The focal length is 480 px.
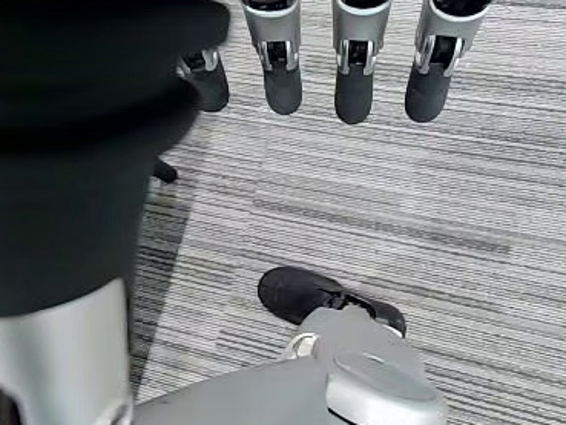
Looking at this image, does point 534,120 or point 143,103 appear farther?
point 534,120

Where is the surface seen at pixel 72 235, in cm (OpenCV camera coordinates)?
(-2.7, 0.3, 6.4)

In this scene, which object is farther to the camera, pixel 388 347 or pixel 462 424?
pixel 462 424

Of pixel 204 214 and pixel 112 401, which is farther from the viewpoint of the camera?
pixel 204 214

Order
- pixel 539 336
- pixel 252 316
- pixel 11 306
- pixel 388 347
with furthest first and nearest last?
1. pixel 252 316
2. pixel 539 336
3. pixel 388 347
4. pixel 11 306

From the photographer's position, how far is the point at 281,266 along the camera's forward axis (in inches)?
25.07

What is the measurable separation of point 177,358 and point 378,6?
60.2 cm

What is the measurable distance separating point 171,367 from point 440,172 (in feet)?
1.449

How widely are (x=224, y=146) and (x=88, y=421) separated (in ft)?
2.108

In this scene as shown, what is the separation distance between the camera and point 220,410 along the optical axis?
0.180 meters

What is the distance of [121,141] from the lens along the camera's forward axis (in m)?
0.062

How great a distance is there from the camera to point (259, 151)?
688 mm

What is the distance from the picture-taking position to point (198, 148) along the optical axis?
71.5 centimetres

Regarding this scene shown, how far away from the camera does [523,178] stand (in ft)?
1.914

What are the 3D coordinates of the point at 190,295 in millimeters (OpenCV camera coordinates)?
(-126, 114, 674)

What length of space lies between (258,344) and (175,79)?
599 millimetres

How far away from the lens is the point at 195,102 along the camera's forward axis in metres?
0.073

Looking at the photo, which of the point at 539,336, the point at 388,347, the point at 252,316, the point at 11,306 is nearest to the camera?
the point at 11,306

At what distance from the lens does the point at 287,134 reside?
2.234ft

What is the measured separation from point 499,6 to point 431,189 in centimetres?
26.0

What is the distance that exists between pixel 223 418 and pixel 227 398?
0.051 ft

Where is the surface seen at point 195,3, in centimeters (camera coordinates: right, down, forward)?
(-1.1, -2.7, 6.5)

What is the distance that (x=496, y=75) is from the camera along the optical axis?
24.29 inches
